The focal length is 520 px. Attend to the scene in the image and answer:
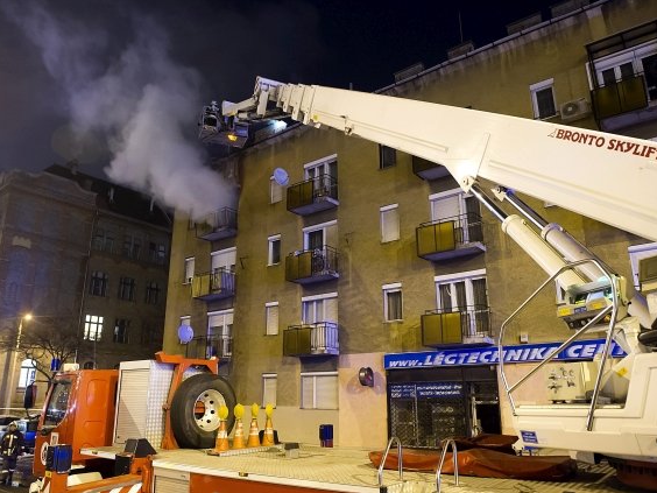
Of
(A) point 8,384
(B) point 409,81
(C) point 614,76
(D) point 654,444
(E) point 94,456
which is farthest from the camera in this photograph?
(A) point 8,384

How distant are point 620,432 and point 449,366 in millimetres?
14892

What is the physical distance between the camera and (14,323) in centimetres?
3930

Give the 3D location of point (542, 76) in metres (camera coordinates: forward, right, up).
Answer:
(18.74, 7.67, 6.10)

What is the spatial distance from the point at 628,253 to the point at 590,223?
1.44 meters

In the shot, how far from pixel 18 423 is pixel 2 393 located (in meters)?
18.6

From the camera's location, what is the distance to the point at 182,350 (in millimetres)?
27752

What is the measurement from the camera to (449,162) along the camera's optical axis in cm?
647

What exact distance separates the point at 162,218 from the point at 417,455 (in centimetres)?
4979

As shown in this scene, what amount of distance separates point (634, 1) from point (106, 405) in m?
19.4

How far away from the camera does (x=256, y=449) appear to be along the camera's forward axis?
7929 millimetres

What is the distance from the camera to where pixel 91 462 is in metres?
8.81

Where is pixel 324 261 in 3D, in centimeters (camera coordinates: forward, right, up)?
(2230, -17, -64)

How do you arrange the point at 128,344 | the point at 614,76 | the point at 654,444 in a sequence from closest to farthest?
the point at 654,444 < the point at 614,76 < the point at 128,344

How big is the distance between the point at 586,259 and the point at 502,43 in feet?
55.8

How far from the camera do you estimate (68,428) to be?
9084 millimetres

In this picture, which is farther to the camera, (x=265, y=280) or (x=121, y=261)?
(x=121, y=261)

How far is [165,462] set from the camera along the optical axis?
6.81 m

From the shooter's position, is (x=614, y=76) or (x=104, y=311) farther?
(x=104, y=311)

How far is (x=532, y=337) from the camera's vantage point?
16907 mm

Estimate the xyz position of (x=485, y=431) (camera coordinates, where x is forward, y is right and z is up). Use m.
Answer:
(17.56, 5.26, -6.22)

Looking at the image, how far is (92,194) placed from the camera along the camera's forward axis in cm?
4597
